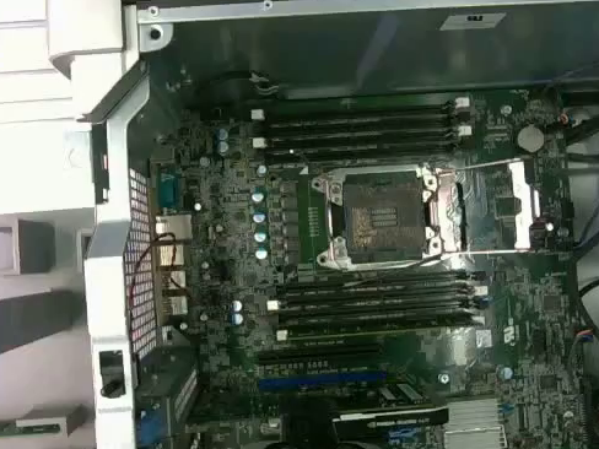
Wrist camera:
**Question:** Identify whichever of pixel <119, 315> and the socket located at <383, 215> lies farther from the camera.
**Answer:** socket located at <383, 215>

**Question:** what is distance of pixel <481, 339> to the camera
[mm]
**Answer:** 365

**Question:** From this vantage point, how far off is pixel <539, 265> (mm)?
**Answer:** 371

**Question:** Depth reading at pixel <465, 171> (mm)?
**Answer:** 371

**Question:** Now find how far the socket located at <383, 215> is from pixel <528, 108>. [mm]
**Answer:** 140

